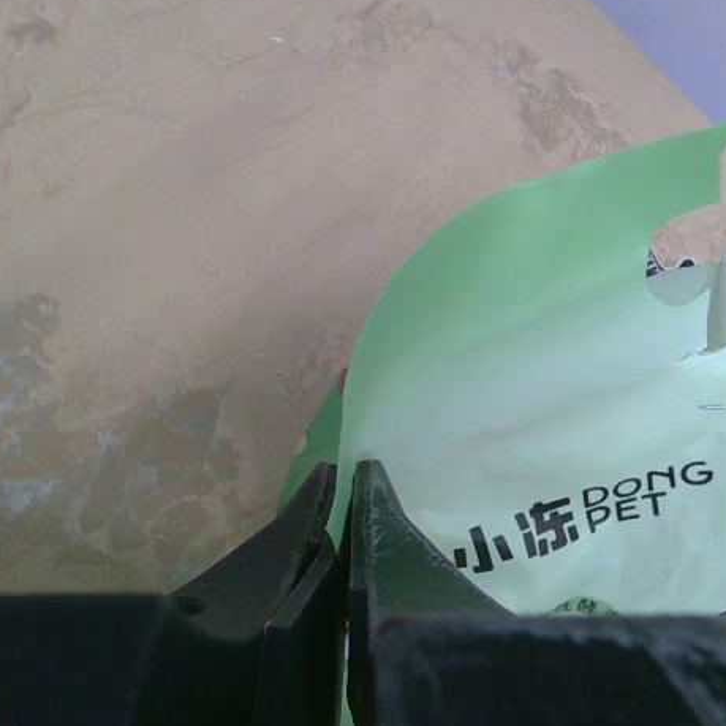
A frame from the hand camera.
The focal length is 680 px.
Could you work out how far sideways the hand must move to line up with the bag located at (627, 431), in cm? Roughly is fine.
Right 7 cm
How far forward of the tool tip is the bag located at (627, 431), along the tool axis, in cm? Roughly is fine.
Approx. 2 cm
